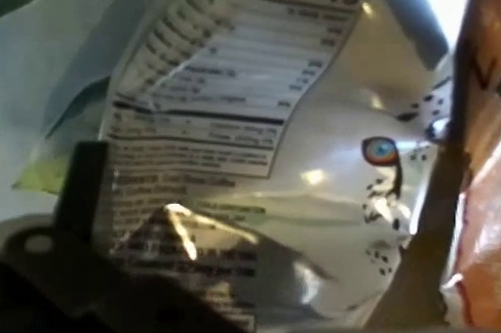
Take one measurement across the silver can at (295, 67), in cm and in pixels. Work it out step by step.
Physical size ≈ 7.1 cm
Edges: (143, 26), (449, 109)
Apparent size = sqrt((449 - 143)^2 + (109 - 26)^2) = 317 px
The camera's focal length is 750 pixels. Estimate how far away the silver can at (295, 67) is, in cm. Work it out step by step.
Distance = focal length * physical size / apparent size = 750 * 7.1 / 317 = 16.8 cm
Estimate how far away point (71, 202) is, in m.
0.13
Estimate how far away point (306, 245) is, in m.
0.17
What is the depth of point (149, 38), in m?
0.16
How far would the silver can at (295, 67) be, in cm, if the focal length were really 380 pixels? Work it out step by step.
Distance = focal length * physical size / apparent size = 380 * 7.1 / 317 = 8.5 cm
